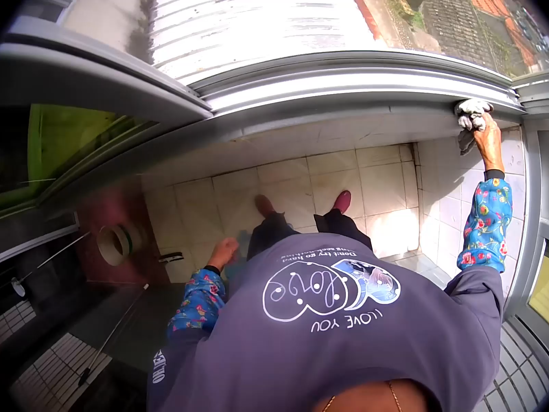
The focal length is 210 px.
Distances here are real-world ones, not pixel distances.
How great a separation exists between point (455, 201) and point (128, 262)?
1.884 m

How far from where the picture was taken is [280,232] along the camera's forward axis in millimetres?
1100

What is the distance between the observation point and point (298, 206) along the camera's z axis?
1233 mm

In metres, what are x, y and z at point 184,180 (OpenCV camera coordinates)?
(-0.572, -0.163, 1.258)

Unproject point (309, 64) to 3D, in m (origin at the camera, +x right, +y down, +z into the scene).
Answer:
(0.059, -0.246, 0.306)

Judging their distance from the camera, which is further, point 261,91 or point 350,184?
point 350,184

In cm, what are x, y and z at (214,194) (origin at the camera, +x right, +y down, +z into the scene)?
(-37.2, -7.2, 127.2)

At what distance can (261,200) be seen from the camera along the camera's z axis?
1.210m

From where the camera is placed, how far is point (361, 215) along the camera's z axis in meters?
1.164

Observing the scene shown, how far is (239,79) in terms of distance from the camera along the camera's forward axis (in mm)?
335

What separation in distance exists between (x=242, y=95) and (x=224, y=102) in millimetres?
35

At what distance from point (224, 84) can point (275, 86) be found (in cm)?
9.8

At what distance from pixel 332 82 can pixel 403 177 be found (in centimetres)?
100.6

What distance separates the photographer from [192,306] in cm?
35.3

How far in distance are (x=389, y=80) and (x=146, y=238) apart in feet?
5.151

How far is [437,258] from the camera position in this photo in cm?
90.3

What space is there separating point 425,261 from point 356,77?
3.679 feet

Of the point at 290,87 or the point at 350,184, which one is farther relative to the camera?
the point at 350,184

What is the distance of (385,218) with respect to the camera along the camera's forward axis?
45.11 inches

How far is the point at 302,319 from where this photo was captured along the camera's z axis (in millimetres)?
180
